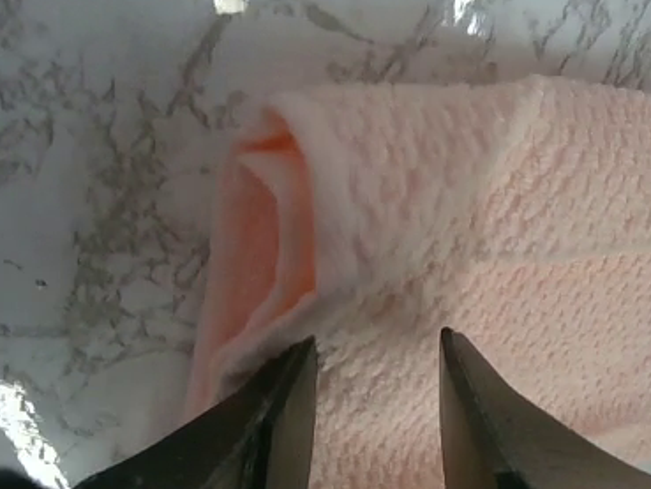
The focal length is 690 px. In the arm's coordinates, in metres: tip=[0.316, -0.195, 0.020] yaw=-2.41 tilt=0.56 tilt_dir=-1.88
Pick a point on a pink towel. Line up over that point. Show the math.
Pink towel: at (627, 246)
Where the gripper would land: (370, 345)
Gap right in the image ≈ 0.065 m
Gap up in the image ≈ 0.009 m
Image right, in the arm's axes = (cos(yaw), sin(yaw)) = (cos(-2.41), sin(-2.41)) = (-0.744, -0.668)
Image up, in the arm's axes = (-sin(yaw), cos(yaw)) = (0.668, -0.744)
Move = gap right × image right + gap up × image up = 0.065 × (-0.744, -0.668) + 0.009 × (0.668, -0.744) = (-0.042, -0.050) m
Target = tip + move = (0.316, -0.195) + (-0.042, -0.050) = (0.274, -0.245) m
Distance to move = √((-0.042)² + (-0.050)²) = 0.065 m
Lined up to begin with (within 0.02 m)? 0.065 ≥ 0.02, so no
